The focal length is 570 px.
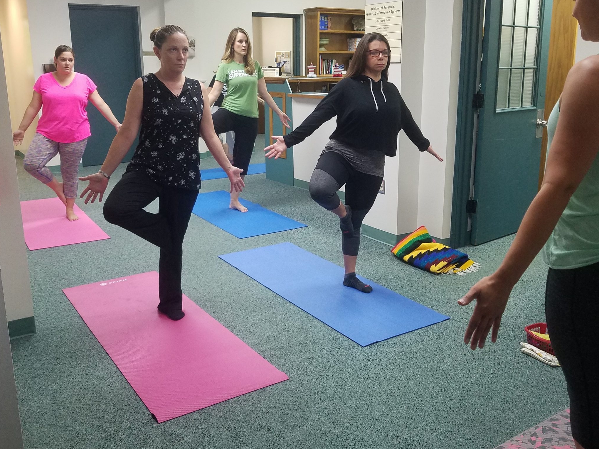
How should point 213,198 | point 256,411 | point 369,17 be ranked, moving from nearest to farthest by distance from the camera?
1. point 256,411
2. point 369,17
3. point 213,198

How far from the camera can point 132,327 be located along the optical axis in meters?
2.90

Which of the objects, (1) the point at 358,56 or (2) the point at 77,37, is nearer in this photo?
(1) the point at 358,56

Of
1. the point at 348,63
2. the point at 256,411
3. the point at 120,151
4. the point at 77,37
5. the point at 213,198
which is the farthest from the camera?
the point at 348,63

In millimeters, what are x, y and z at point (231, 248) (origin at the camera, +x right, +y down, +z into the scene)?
(-489, 174, 4165)

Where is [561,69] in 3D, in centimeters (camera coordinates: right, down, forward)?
(213, -126, 455)

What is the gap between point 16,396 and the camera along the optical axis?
46.7 inches

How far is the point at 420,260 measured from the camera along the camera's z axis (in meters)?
3.70

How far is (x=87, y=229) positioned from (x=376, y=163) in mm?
2638

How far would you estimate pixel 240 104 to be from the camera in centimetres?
497

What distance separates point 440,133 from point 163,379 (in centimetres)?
249

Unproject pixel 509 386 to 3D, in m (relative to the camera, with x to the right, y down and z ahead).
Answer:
(0.86, 0.66, 2.34)

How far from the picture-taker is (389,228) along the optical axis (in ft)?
13.7

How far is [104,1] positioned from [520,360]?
22.0ft

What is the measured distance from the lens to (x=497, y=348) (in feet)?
8.77

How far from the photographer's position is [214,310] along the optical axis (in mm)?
3113

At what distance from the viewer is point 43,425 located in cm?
212

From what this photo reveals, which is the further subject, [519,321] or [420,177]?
[420,177]

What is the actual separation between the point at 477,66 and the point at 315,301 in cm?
196

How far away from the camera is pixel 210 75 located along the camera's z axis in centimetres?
809

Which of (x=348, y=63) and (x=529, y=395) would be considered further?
(x=348, y=63)

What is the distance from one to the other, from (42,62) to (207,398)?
608 cm

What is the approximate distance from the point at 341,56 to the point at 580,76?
901cm
